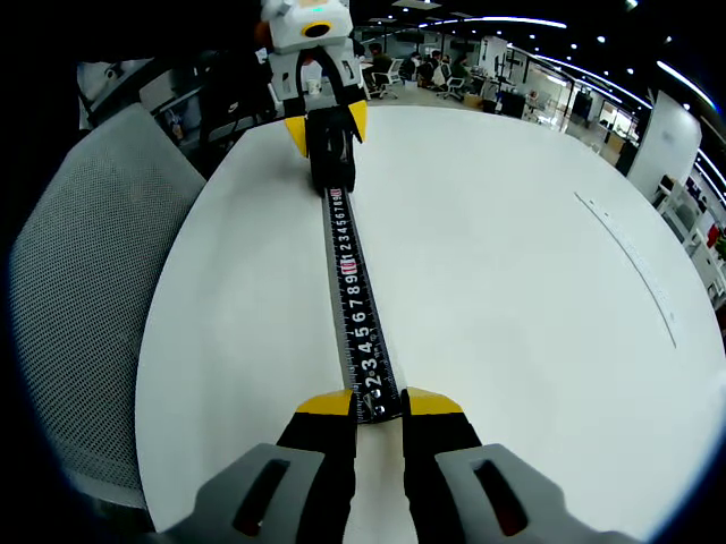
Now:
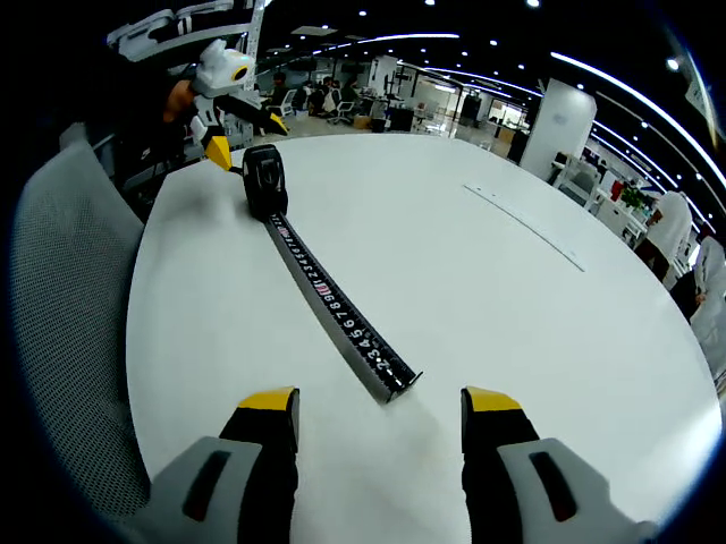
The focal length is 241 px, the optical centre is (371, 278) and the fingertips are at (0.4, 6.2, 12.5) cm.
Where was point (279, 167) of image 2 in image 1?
[345, 135]
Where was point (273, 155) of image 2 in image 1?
[338, 122]
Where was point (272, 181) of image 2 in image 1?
[334, 150]
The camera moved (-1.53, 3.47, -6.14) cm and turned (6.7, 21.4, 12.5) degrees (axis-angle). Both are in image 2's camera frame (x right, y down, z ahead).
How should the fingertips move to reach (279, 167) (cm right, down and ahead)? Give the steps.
Match in image 1: (345, 135)
Lens distortion: too large to triangulate
Depth by eye ≈ 25.0 cm
Right of the camera ≈ -11.0 cm
Down from the camera ≈ -13.3 cm
From the fingertips = (right, down, depth) − fingertips = (-11.0, -13.3, 25.0) − (0.4, 6.2, 12.5) = (-11.4, -19.5, 12.5) cm
Between the fingers? no
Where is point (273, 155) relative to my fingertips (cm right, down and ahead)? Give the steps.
Match in image 1: (338, 122)
Lens distortion: too large to triangulate
Depth by eye ≈ 24.3 cm
Right of the camera ≈ -11.7 cm
Down from the camera ≈ -14.7 cm
From the fingertips = (right, down, depth) − fingertips = (-11.7, -14.7, 24.3) − (0.4, 6.2, 12.5) = (-12.1, -20.9, 11.8) cm
Between the fingers? no
